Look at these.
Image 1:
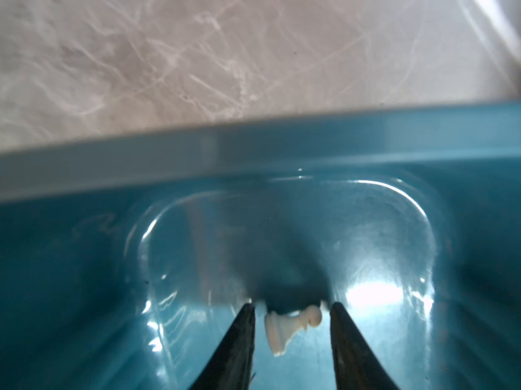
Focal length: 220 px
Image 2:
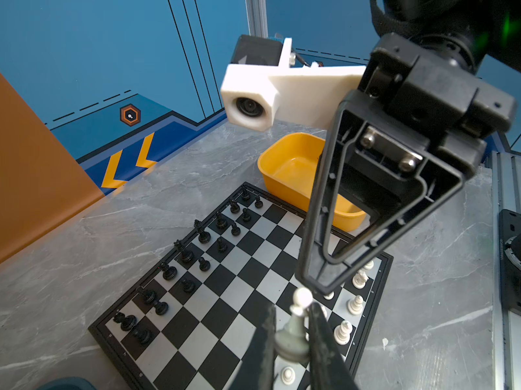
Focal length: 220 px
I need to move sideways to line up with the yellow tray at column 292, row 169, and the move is 6 millimeters right.
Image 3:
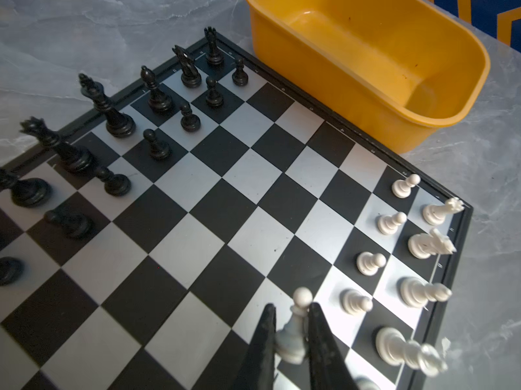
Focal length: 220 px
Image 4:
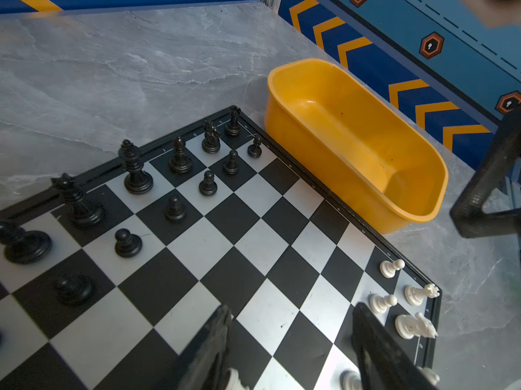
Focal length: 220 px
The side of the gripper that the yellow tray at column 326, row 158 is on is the right.
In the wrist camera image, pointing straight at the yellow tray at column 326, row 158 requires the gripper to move up.
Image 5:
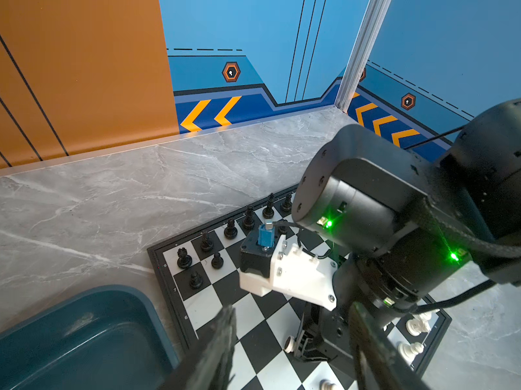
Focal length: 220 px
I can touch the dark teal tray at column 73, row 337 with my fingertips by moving 219 millimeters left, 134 millimeters down and 76 millimeters forward.
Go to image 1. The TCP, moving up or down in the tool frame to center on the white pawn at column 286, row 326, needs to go 7 millimeters down.
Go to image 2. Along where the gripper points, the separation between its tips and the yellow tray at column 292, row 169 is 430 millimeters.
